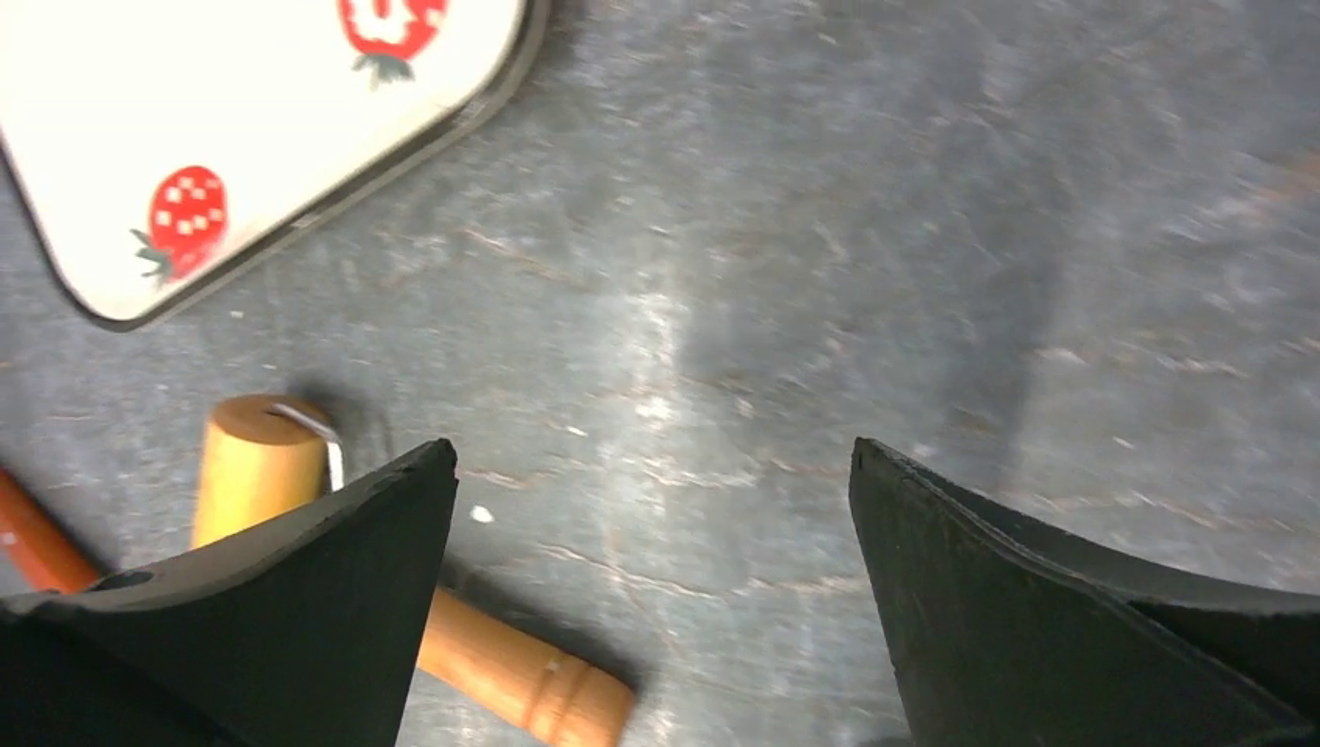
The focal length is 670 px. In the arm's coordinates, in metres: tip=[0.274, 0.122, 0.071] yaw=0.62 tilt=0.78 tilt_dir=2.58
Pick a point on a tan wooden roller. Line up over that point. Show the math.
Tan wooden roller: pixel (534, 683)
Going straight down, the gripper lands at: (728, 396)
Offset right in the picture: about -0.059 m
Offset up in the picture: about -0.099 m
Picture right, in the arm's axes = (cos(yaw), sin(yaw)) = (cos(0.62), sin(0.62)) = (0.814, 0.581)
Picture up, in the arm's axes = (-sin(yaw), cos(yaw)) = (-0.581, 0.814)
Move = offset right * picture right + offset up * picture up = -0.059 * (0.814, 0.581) + (-0.099) * (-0.581, 0.814) = (0.009, -0.115) m
Target = tip + move = (0.274, 0.122) + (0.009, -0.115) = (0.283, 0.007) m
Distance to move = sqrt(0.009^2 + (-0.115)^2) = 0.115 m
Lined up before moving (within 0.02 m)? 0.115 >= 0.02, so no
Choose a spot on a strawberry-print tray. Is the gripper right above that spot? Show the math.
Strawberry-print tray: pixel (217, 117)
Going straight down, the gripper lands at: (728, 396)
Offset right in the picture: about -0.204 m
Offset up in the picture: about 0.098 m
Picture right, in the arm's axes = (cos(yaw), sin(yaw)) = (cos(0.62), sin(0.62)) = (0.814, 0.581)
Picture up, in the arm's axes = (-sin(yaw), cos(yaw)) = (-0.581, 0.814)
Move = offset right * picture right + offset up * picture up = -0.204 * (0.814, 0.581) + 0.098 * (-0.581, 0.814) = (-0.223, -0.039) m
Target = tip + move = (0.274, 0.122) + (-0.223, -0.039) = (0.051, 0.083) m
Distance to move = sqrt((-0.223)^2 + (-0.039)^2) = 0.226 m
Lined up (within 0.02 m)? 0.226 >= 0.02, so no
